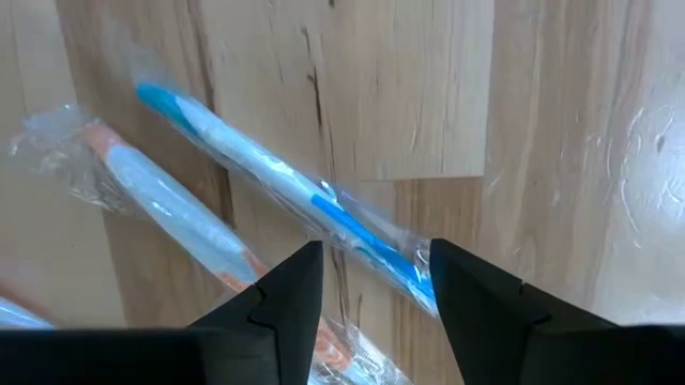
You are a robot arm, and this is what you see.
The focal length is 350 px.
In the plane normal to the approach direction, the tool must move to align with the blue-handled toothbrush located at <268, 166> by 4 centimeters left and 2 centimeters up.
